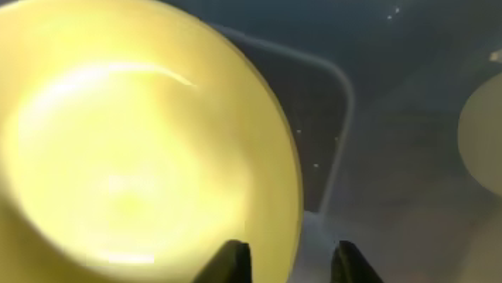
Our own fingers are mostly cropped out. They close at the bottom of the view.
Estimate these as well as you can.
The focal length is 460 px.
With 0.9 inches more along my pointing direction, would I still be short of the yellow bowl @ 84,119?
Yes

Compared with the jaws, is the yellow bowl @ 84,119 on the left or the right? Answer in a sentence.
To reach the yellow bowl @ 84,119, the hand has to go left.

